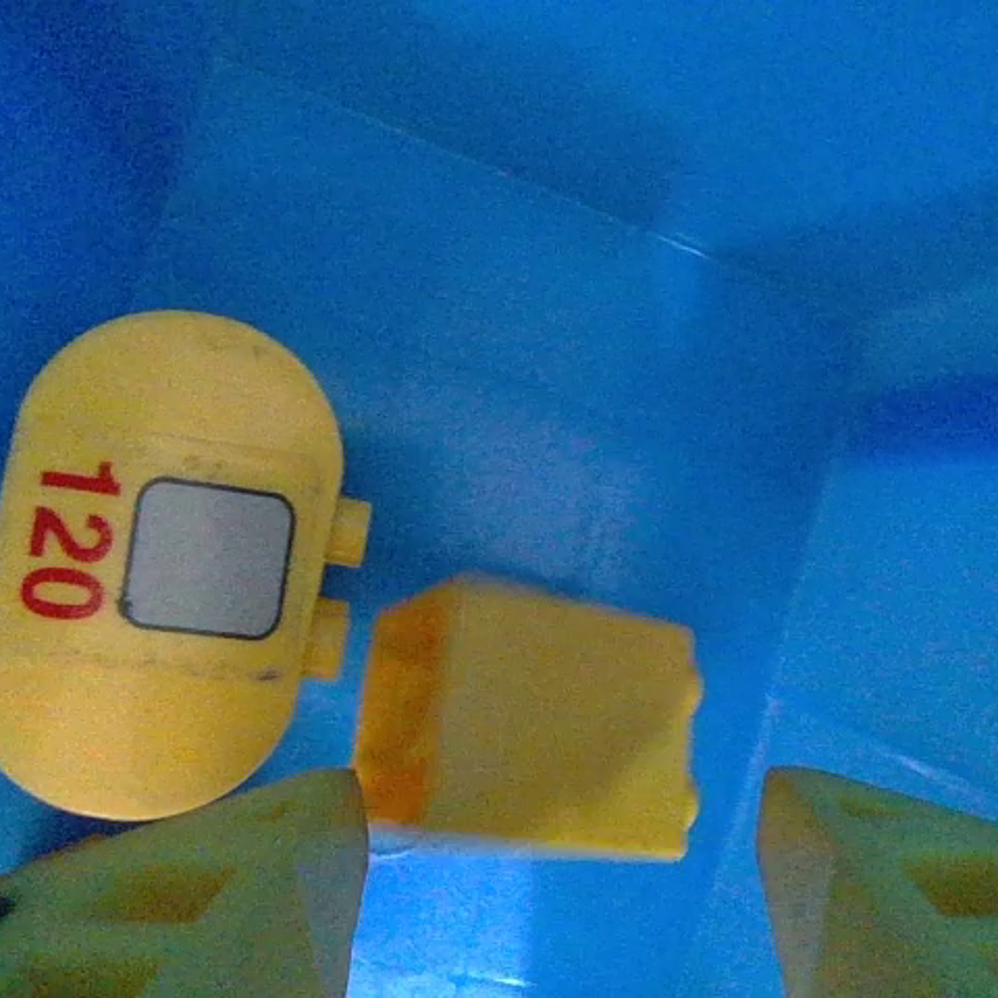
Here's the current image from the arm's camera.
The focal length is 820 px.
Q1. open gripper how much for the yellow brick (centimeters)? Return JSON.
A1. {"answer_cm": 3.2}

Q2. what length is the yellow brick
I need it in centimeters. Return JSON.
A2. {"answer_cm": 4.7}

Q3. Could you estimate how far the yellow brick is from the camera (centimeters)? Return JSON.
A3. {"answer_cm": 10.5}

